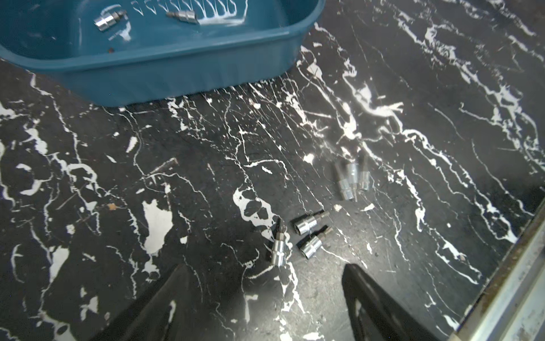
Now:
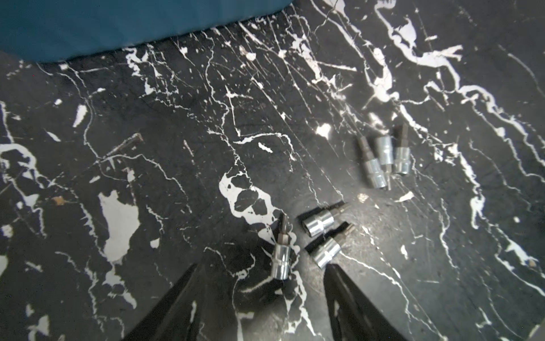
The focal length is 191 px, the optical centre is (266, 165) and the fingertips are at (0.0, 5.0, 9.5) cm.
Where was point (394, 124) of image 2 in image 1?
[359, 155]
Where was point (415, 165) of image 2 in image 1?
[374, 184]
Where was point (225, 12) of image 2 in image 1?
[241, 77]
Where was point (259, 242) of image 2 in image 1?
[262, 240]
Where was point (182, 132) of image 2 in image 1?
[206, 158]
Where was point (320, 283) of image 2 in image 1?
[308, 272]
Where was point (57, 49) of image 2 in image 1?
[121, 98]
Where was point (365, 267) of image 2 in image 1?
[341, 260]
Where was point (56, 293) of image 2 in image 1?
[105, 279]
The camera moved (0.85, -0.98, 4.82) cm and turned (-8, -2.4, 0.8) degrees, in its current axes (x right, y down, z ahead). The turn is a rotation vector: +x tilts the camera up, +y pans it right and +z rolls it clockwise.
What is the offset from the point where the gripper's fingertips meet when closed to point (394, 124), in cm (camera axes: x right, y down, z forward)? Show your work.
In image 1: (359, 155)
Lens distortion: small, but non-square pixels can throw off triangulation
Estimated depth ~ 13.8 cm
Right of the camera ~ 9.3 cm
Down from the camera ~ -2.8 cm
Offset = (right, down, depth) - fingertips = (9.3, -2.8, 13.8) - (0.0, 5.0, 9.5) = (9.3, -7.8, 4.3) cm
Between the fingers? no
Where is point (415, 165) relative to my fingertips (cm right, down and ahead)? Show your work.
In image 1: (374, 184)
Lens distortion: small
Without the rotation = (374, 184) rotated by (8, 2.4, -0.8) degrees = (384, 156)
Parallax in x = 384 - 415 = -31 px
Pixels from centre = 384 - 266 = 118 px
Depth = (focal length * move right - pixels from centre * move ahead) / parallax = (191 * 0.85 - 118 * 4.82) / (-31) = (162.35 - 568.76) / (-31) = -406.41 / (-31) = 13.1 cm
Right of the camera = (x - centre x) * depth / focal length = (415 - 266) * 13.1 / 191 = 10.2 cm
Down from the camera = (y - centre y) * depth / focal length = (165 - 165) * 13.1 / 191 = 0.0 cm
Offset = (right, down, depth) - fingertips = (10.2, 0.0, 13.1) - (0.0, 5.0, 9.5) = (10.2, -5.0, 3.6) cm
Between the fingers? no
